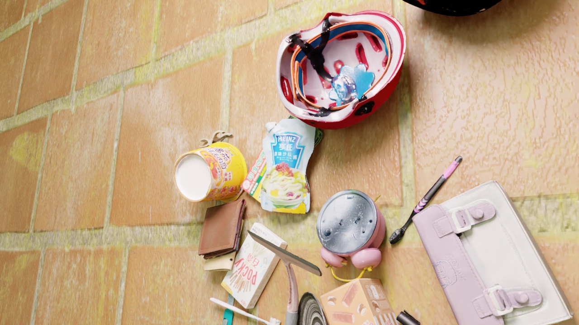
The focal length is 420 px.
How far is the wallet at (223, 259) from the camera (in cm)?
91.0
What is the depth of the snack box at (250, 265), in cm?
86.3
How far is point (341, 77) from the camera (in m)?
0.70
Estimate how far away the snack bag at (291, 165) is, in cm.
83.8
